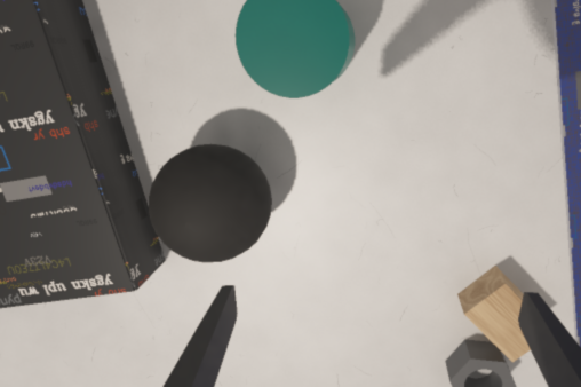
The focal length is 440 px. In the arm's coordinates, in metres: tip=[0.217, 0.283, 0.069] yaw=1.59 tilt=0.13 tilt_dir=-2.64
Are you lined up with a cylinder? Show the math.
Cylinder: at (294, 38)
Spot straight below the gripper: (377, 171)
Offset right in the picture ≈ -0.035 m
Offset up in the picture ≈ 0.065 m
Picture right, in the arm's axes = (cos(yaw), sin(yaw)) = (cos(1.59), sin(1.59)) = (-0.019, 1.000)
Picture up, in the arm's axes = (-sin(yaw), cos(yaw)) = (-1.000, -0.019)
Move = offset right · picture right + offset up · picture up = -0.035 · (-0.019, 1.000) + 0.065 · (-1.000, -0.019) = (-0.064, -0.036) m
Target = tip + move = (0.217, 0.283) + (-0.064, -0.036) = (0.153, 0.247) m
Length of the move = √((-0.064)² + (-0.036)²) = 0.073 m
Lined up (within 0.02 m)? 0.073 ≥ 0.02, so no
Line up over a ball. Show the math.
Ball: at (209, 203)
Spot straight below the gripper: (377, 171)
Offset right in the picture ≈ -0.070 m
Offset up in the picture ≈ -0.002 m
Picture right, in the arm's axes = (cos(yaw), sin(yaw)) = (cos(1.59), sin(1.59)) = (-0.019, 1.000)
Picture up, in the arm's axes = (-sin(yaw), cos(yaw)) = (-1.000, -0.019)
Move = offset right · picture right + offset up · picture up = -0.070 · (-0.019, 1.000) + (-0.002) · (-1.000, -0.019) = (0.003, -0.070) m
Target = tip + move = (0.217, 0.283) + (0.003, -0.070) = (0.220, 0.213) m
Length of the move = √(0.003² + (-0.070)²) = 0.070 m
Lined up before moving (within 0.02 m)? 0.070 ≥ 0.02, so no
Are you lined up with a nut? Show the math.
Nut: at (475, 360)
Spot straight below the gripper: (377, 171)
Offset right in the picture ≈ 0.057 m
Offset up in the picture ≈ -0.099 m
Picture right, in the arm's axes = (cos(yaw), sin(yaw)) = (cos(1.59), sin(1.59)) = (-0.019, 1.000)
Picture up, in the arm's axes = (-sin(yaw), cos(yaw)) = (-1.000, -0.019)
Move = offset right · picture right + offset up · picture up = 0.057 · (-0.019, 1.000) + (-0.099) · (-1.000, -0.019) = (0.098, 0.059) m
Target = tip + move = (0.217, 0.283) + (0.098, 0.059) = (0.315, 0.342) m
Length of the move = √(0.098² + 0.059²) = 0.114 m
Lined up (within 0.02 m)? 0.114 ≥ 0.02, so no
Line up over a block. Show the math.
Block: at (495, 312)
Spot straight below the gripper: (377, 171)
Offset right in the picture ≈ 0.064 m
Offset up in the picture ≈ -0.067 m
Picture right, in the arm's axes = (cos(yaw), sin(yaw)) = (cos(1.59), sin(1.59)) = (-0.019, 1.000)
Picture up, in the arm's axes = (-sin(yaw), cos(yaw)) = (-1.000, -0.019)
Move = offset right · picture right + offset up · picture up = 0.064 · (-0.019, 1.000) + (-0.067) · (-1.000, -0.019) = (0.066, 0.065) m
Target = tip + move = (0.217, 0.283) + (0.066, 0.065) = (0.283, 0.348) m
Length of the move = √(0.066² + 0.065²) = 0.093 m
Lined up before moving (within 0.02 m)? 0.093 ≥ 0.02, so no
